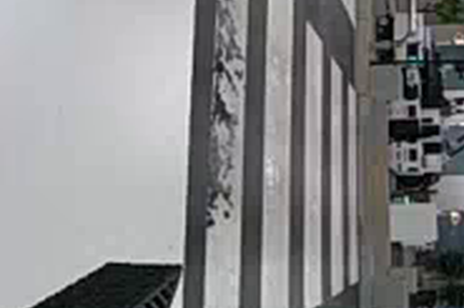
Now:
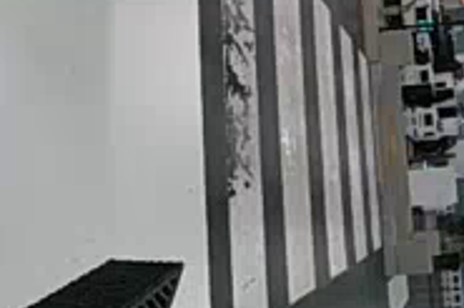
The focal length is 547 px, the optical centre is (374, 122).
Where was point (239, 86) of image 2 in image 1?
[226, 114]
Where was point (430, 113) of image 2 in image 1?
[415, 149]
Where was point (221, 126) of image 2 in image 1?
[206, 154]
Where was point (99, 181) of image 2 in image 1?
[78, 240]
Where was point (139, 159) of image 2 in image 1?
[121, 215]
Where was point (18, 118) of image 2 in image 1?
[1, 180]
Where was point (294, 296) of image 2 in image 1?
out of view
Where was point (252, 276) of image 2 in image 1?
out of view
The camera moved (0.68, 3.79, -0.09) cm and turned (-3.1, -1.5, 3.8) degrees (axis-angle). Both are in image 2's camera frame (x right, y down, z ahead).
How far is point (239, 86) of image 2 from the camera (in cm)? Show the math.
Match in image 1: (226, 114)
Lens distortion: small
With the camera's turn undone = (226, 114) rotated by (3.1, 1.5, -3.8) degrees = (240, 94)
Parallax in y = 94 - 86 = 8 px, too small to triangulate
Estimated depth: about 266.8 cm
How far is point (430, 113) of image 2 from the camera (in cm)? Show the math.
Match in image 1: (415, 149)
Lens distortion: small
With the camera's turn undone = (415, 149) rotated by (3.1, 1.5, -3.8) degrees = (430, 116)
Parallax in y = 116 - 113 = 3 px, too small to triangulate
Estimated depth: about 931.6 cm
